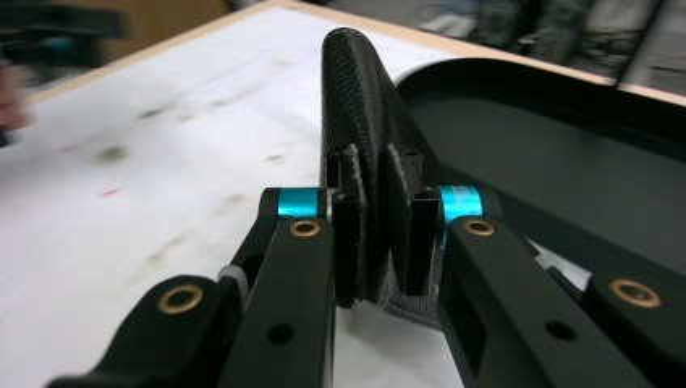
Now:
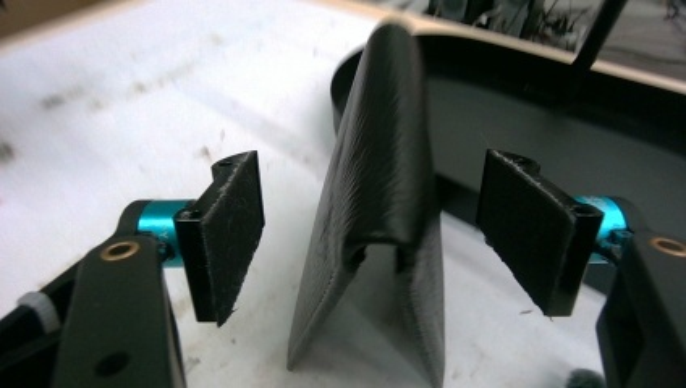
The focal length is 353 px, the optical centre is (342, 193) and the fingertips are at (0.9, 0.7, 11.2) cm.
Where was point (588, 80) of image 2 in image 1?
[618, 100]
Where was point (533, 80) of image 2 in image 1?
[566, 100]
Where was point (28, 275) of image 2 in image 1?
[138, 251]
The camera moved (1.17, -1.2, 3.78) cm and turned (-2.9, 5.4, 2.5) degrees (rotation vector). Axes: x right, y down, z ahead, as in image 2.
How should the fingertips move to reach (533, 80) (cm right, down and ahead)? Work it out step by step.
Match in image 1: (566, 100)
Lens distortion: small, but the shift is too small to rely on once the turn is undone
Depth by eye ≈ 27.5 cm
Right of the camera ≈ 15.0 cm
Down from the camera ≈ -8.9 cm
Offset = (right, down, depth) - fingertips = (15.0, -8.9, 27.5) - (0.9, 0.7, 11.2) = (14.1, -9.6, 16.3) cm
Would closing now pinch that exact spot? no
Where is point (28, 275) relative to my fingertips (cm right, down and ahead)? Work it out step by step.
Match in image 1: (138, 251)
Lens distortion: small
Without the rotation = (138, 251) rotated by (2.9, -5.4, -2.5) degrees = (95, 246)
Parallax in x = 95 - 28 = 67 px
Pixels from centre = 95 - 342 = -247 px
Depth = (focal length · move right - pixels from centre · move ahead) / parallax = (353 · 1.17 - (-247) · 3.78) / 67 = (413.01 - (-933.66)) / 67 = 1346.67 / 67 = 20.1 cm
Right of the camera ≈ -18.1 cm
Down from the camera ≈ 4.7 cm
Offset = (right, down, depth) - fingertips = (-18.1, 4.7, 20.1) - (0.9, 0.7, 11.2) = (-19.0, 4.0, 8.9) cm
Would closing now pinch that exact spot? no
